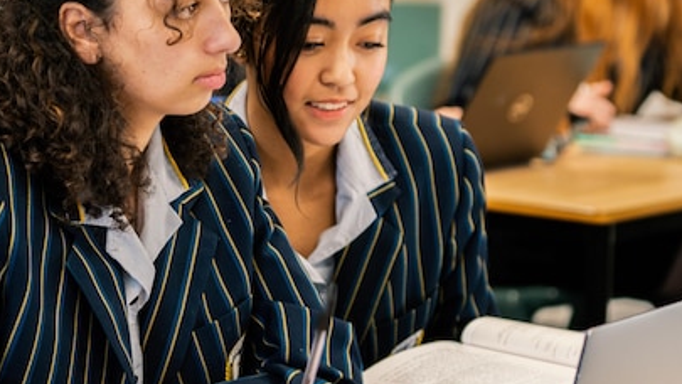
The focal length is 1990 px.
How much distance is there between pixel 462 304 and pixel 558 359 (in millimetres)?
272

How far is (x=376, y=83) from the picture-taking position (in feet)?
8.01

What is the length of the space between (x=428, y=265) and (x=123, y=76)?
69 cm

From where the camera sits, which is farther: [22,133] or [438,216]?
[438,216]

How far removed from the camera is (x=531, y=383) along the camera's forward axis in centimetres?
227

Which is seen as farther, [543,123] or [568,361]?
[543,123]

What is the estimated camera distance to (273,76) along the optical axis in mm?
2431

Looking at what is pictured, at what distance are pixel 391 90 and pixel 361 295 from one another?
177 cm

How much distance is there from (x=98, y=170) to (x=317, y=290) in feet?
1.56

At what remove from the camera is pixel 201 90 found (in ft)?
6.65

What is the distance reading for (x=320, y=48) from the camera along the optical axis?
2406mm

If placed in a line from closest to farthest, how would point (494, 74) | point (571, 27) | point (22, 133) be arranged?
point (22, 133) → point (494, 74) → point (571, 27)

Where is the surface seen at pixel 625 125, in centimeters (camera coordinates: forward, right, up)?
(435, 62, 15)

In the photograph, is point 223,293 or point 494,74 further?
point 494,74

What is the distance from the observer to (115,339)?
2.04m

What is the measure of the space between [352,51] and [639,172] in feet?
5.53

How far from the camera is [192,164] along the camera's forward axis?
7.08 feet

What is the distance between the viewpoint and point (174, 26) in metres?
2.00

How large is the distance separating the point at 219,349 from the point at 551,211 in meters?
1.50

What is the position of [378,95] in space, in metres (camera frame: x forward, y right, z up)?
(4.91, 0.09, 0.24)

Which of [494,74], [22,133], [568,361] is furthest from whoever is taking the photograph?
[494,74]

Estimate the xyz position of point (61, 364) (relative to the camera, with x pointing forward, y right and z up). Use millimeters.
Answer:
(2000, -279, -173)

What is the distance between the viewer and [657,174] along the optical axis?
3977 millimetres
